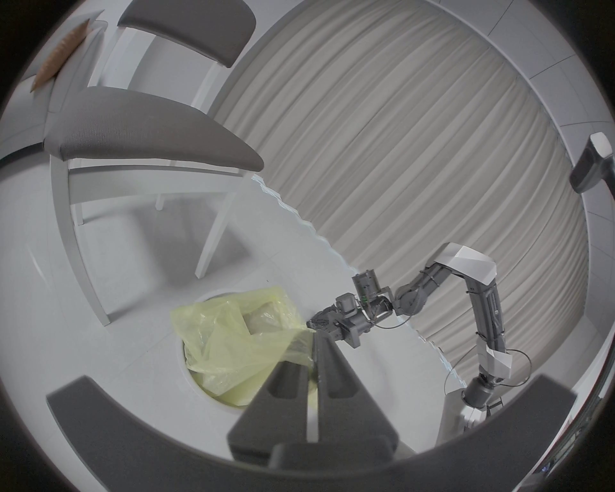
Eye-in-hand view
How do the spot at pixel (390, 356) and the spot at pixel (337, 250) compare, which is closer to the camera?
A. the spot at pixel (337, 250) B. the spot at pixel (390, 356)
B
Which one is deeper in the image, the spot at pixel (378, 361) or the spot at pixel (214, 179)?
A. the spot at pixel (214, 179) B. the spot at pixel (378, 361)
B
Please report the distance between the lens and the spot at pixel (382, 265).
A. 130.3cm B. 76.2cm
A
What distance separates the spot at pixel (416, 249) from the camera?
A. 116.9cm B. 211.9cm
A
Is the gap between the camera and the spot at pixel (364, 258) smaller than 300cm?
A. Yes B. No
A
